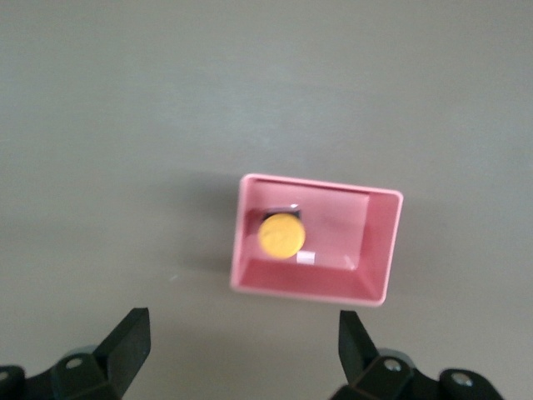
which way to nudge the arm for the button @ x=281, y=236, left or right right
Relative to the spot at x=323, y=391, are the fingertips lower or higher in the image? higher
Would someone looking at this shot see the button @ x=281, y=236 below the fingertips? no
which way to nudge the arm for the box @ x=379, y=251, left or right right
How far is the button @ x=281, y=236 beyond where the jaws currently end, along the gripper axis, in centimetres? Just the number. 11.3
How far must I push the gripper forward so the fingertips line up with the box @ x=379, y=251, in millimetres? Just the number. 151
